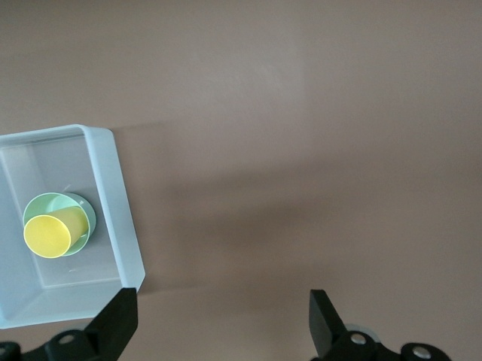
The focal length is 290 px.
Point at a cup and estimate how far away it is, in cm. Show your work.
Position in the image: (50, 233)
Endpoints: (51, 212), (63, 254)
Size in the image = sqrt((63 - 51)**2 + (254 - 212)**2) = 44 px
Actual size ~ 7.2 cm
Depth = focal length * actual size / size in the image = 290 * 7.2 / 44 = 47.5 cm
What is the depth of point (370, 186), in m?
0.536
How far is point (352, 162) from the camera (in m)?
0.527
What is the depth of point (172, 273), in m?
0.587
